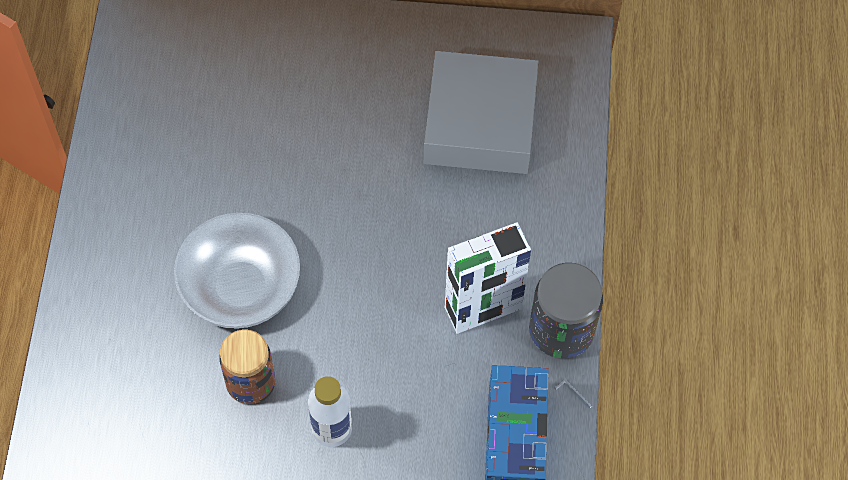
Input: Camera distance of the box at (481, 112) in cm?
Output: 214
Input: Tell me the distance from the viewpoint to the bowl at (237, 270). Answer in cm.
Output: 209
Input: Distance of the jar at (247, 366) from the lens in cm?
Output: 193
Input: Depth estimate for the bottle at (330, 412), please. Answer in cm.
Output: 190
Input: Guess how far pixel (269, 188) is from the lens. Answer in cm.
Output: 215
Input: Has pixel (395, 159) got more than 300 centimeters of space between it and the camera?
Output: nope
Input: Pixel (450, 124) and pixel (3, 104): which is further from the camera?
Output: pixel (3, 104)
Input: Can you estimate how far the box at (481, 112) is from the bottle at (330, 412) in cm?
Output: 47
